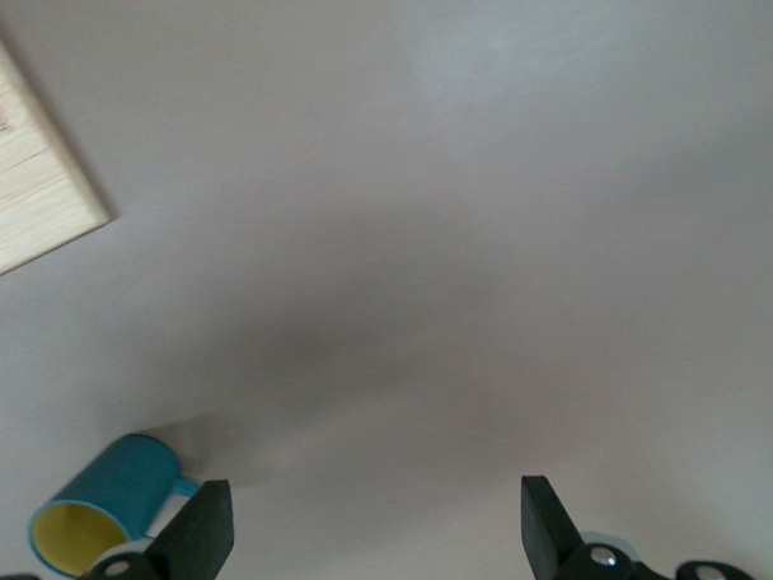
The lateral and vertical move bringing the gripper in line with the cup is 0.223 meters to the left and 0.120 meters down.
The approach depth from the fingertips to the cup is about 0.208 meters.
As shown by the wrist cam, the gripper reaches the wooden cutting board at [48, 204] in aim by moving up.
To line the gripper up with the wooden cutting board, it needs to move 0.278 meters to the left.
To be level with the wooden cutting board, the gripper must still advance 0.246 meters.
